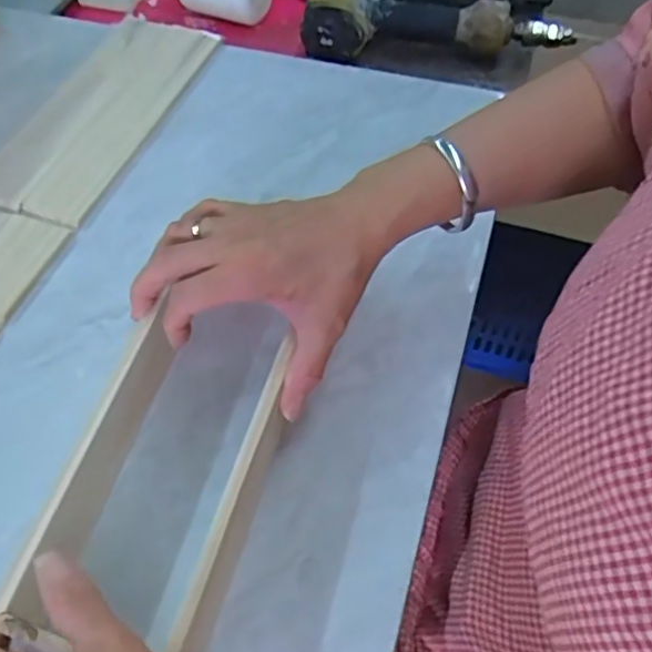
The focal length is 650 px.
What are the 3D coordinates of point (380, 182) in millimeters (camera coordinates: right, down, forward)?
(32, -85, 385)

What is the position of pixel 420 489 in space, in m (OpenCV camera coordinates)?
(0.058, 0.100, 0.411)

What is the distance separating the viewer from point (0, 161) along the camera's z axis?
0.546 metres

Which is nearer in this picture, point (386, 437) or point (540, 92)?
point (540, 92)

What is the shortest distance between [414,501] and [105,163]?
38.0 centimetres

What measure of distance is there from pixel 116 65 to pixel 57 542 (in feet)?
1.507

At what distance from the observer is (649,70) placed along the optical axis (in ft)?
1.125

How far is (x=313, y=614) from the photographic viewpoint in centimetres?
37.3

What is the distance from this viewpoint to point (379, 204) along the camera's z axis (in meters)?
0.373

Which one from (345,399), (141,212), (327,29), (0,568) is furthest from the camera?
(327,29)

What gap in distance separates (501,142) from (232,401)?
236 mm

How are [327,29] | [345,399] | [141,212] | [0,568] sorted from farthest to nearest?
1. [327,29]
2. [141,212]
3. [345,399]
4. [0,568]

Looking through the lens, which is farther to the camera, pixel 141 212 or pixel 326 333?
pixel 141 212

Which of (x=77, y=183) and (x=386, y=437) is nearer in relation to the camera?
(x=386, y=437)

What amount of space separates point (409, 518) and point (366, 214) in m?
0.184

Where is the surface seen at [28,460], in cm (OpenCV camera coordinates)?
(-19.2, 8.7, 41.0)

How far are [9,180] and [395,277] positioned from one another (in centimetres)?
33.7

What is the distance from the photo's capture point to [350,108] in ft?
1.967

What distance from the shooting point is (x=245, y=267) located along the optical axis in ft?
1.215

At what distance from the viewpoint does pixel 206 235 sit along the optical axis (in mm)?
389

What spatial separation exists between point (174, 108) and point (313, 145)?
0.135 m

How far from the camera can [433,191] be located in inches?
14.81

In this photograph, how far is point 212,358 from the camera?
17.66 inches
